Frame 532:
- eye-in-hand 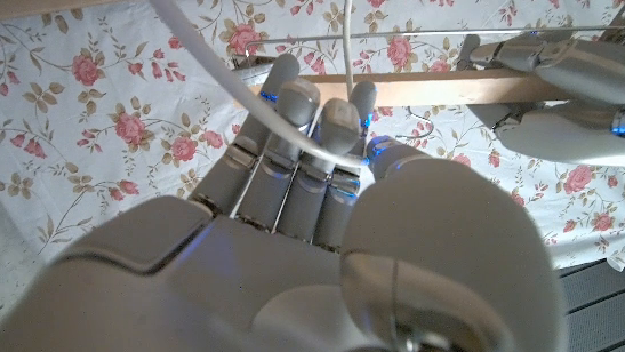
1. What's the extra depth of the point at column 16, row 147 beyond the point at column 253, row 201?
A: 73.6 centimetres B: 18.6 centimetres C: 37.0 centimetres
C
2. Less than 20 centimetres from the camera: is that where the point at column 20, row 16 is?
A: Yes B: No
B
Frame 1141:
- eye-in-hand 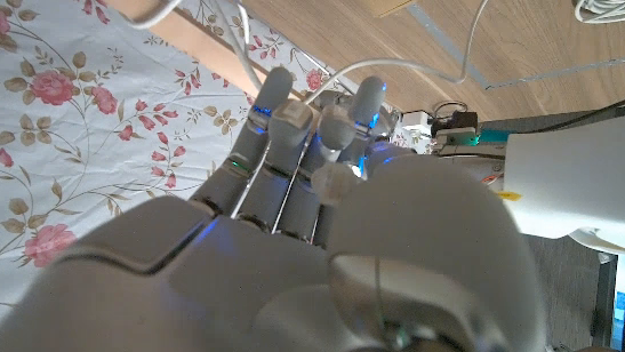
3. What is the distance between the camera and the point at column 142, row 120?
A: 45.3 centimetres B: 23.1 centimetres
A
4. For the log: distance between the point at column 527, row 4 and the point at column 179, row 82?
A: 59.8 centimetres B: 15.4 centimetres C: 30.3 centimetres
A
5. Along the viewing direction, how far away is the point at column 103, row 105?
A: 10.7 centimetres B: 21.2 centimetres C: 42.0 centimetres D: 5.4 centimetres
C
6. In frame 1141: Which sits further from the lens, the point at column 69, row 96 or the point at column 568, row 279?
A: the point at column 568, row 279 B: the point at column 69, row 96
A
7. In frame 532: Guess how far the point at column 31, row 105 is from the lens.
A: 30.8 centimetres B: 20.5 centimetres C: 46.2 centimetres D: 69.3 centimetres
C
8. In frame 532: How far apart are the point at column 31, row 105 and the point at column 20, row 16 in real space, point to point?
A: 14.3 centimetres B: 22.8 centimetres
A
